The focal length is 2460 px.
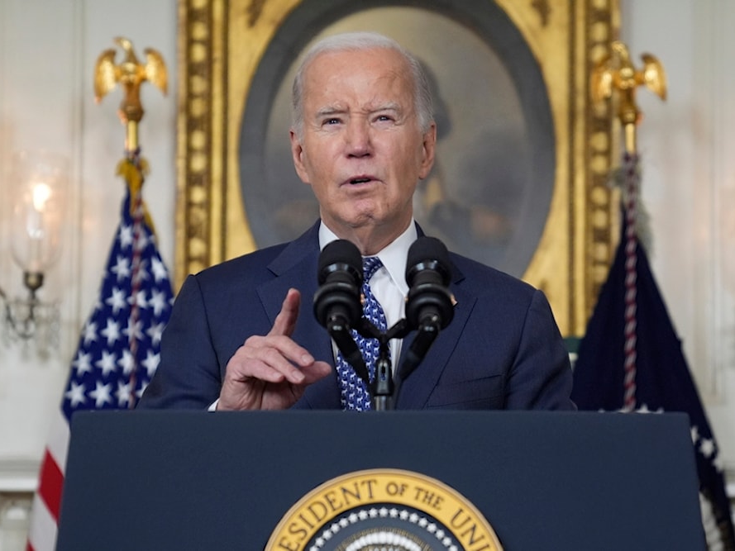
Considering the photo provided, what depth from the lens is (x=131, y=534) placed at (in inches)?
112

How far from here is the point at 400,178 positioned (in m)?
4.89

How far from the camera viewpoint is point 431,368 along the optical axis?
460cm

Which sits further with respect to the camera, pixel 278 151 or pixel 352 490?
pixel 278 151

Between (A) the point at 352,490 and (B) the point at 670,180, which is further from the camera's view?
(B) the point at 670,180

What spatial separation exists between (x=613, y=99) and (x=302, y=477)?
24.6 feet

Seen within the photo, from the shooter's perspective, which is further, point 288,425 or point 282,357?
point 282,357

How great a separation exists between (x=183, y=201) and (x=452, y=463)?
24.1 feet

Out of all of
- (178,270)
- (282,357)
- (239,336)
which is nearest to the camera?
(282,357)

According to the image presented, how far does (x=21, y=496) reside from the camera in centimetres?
1004

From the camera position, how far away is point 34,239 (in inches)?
388

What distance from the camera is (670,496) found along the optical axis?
9.47ft

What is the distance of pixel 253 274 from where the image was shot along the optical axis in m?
5.05

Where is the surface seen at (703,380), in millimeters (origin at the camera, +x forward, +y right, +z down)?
(10276, 1400, 438)

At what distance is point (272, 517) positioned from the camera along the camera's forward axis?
9.27 ft

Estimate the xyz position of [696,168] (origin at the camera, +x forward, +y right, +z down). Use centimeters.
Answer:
(1038, 139, -45)

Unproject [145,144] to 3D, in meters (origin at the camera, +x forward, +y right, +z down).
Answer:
(10.29, -0.93, -0.55)

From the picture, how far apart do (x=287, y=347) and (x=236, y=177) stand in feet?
22.8

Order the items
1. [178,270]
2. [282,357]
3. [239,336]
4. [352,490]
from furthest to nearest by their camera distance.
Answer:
[178,270] → [239,336] → [282,357] → [352,490]

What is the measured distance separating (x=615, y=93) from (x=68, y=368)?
8.27ft

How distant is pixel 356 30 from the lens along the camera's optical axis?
10430 mm

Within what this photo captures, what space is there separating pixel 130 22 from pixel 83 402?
1.78 m

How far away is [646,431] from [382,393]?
17.8 inches
